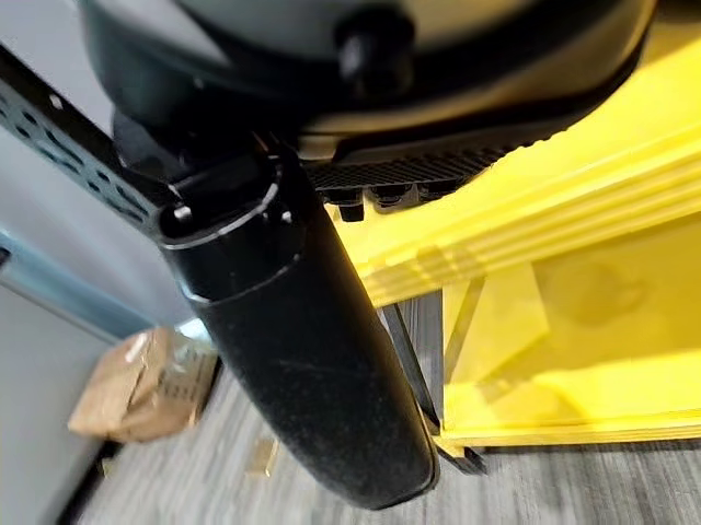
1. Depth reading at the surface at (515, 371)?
22.7 in from the camera.
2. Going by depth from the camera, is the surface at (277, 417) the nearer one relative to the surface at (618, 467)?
yep
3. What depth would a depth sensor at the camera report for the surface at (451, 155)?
That's 2.7 in.
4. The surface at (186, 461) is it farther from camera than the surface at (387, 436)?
yep
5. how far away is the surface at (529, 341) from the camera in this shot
23.4 in from the camera.
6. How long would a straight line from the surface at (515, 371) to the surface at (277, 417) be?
I'd say 24.0 in.
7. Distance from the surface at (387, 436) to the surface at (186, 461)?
I'd say 60.0 in.
